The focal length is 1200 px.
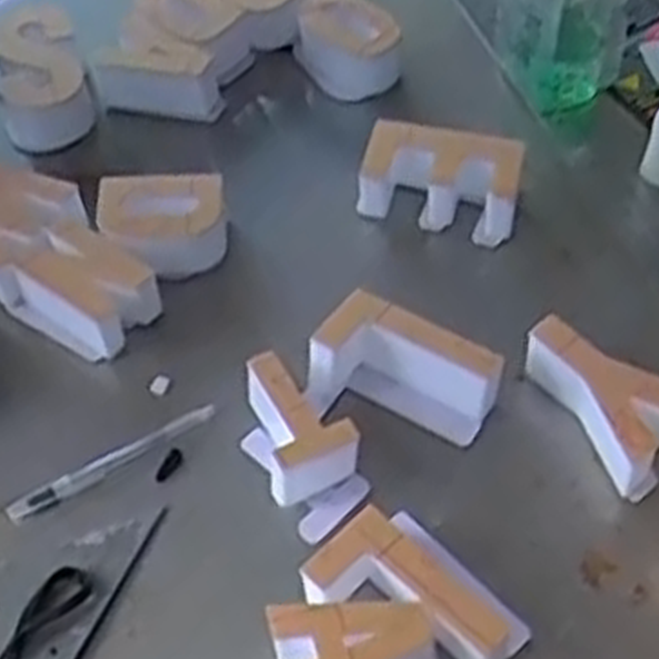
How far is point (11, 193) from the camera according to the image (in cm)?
86.9

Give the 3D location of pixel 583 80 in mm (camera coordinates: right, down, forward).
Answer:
(201, -197, 932)

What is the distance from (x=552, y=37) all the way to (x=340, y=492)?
419mm

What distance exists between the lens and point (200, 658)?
0.697 meters

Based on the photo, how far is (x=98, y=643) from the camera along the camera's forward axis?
707 mm

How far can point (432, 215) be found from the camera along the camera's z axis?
0.884 metres

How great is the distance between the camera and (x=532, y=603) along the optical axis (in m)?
0.700

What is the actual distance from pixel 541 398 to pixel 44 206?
0.373 m

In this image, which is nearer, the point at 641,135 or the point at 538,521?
the point at 538,521

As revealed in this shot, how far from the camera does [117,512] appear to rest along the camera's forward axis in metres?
0.756

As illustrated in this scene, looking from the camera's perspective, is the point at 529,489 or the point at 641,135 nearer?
the point at 529,489

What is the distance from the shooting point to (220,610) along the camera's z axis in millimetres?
710

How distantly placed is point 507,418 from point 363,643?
20.1 centimetres

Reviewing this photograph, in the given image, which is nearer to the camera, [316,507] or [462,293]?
[316,507]

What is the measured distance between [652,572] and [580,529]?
5.1 cm

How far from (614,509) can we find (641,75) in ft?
1.319

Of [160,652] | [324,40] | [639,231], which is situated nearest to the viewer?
[160,652]

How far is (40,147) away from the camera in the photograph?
94.9 centimetres

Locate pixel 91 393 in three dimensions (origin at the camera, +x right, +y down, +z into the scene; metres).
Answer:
(-0.161, 0.043, 0.830)

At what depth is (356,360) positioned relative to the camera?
0.806m

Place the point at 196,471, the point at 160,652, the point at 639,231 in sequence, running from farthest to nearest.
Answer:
the point at 639,231, the point at 196,471, the point at 160,652

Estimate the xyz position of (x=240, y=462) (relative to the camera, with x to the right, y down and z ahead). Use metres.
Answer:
(-0.057, 0.085, 0.778)

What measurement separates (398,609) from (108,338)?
0.276 m
